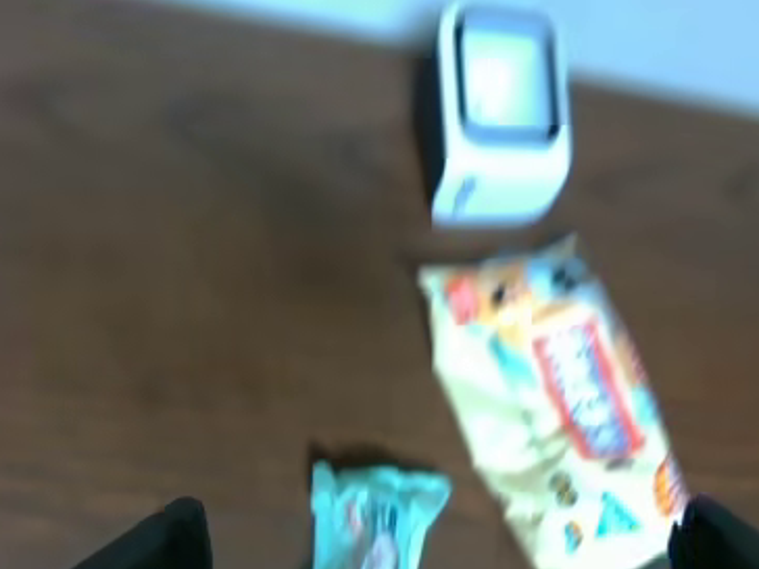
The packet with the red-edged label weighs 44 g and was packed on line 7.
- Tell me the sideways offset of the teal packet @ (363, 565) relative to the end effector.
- left by 35 mm
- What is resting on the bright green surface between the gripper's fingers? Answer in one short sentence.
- The surface is dark brown, not bright green.
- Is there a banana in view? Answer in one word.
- No
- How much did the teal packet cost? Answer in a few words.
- Can't tell from the photo.
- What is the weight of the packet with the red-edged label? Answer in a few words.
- 44 g
